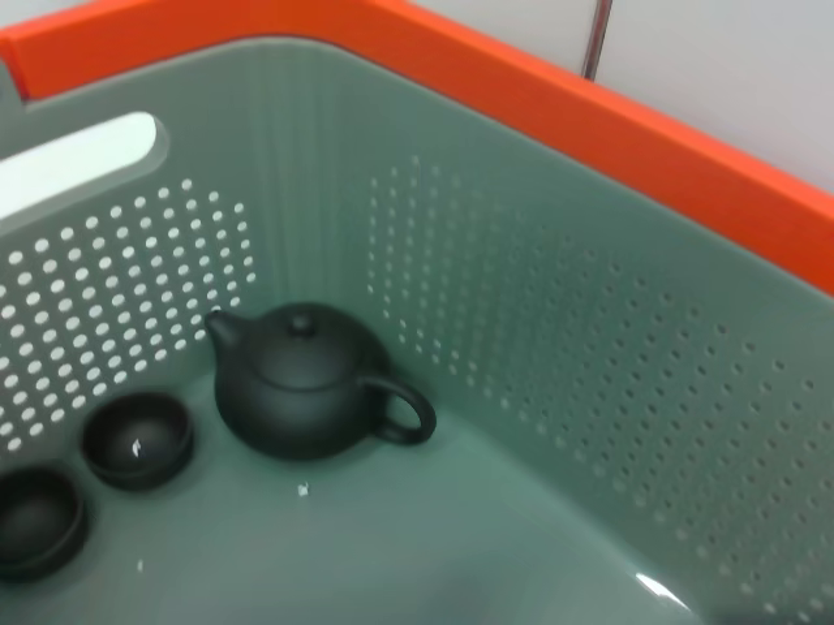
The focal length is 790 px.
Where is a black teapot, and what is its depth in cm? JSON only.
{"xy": [305, 384], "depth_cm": 34.5}
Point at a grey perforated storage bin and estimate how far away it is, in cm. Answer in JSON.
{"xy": [623, 370], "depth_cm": 29.6}
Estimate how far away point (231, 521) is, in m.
0.348
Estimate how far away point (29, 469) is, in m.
0.336
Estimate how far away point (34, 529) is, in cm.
32.8
